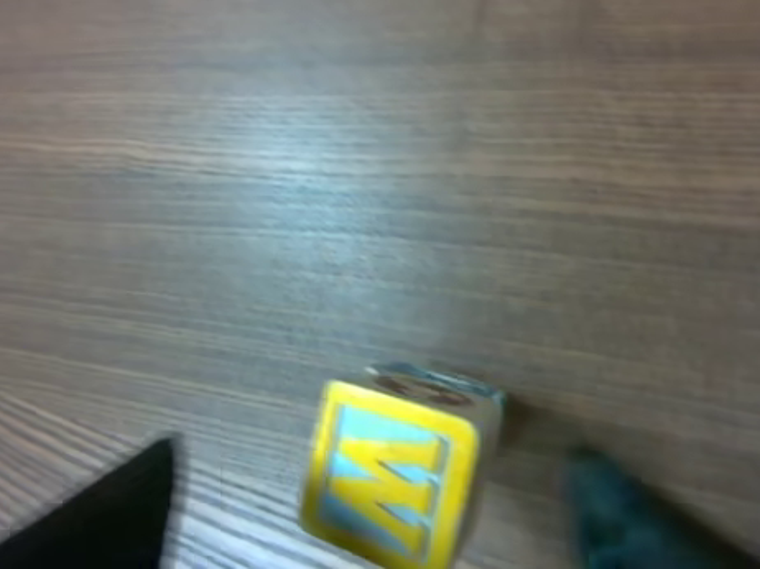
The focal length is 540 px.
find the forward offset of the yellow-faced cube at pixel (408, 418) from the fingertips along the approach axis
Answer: 0.6 cm
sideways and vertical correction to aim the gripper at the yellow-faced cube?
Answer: Right 0.7 cm; up 0.6 cm
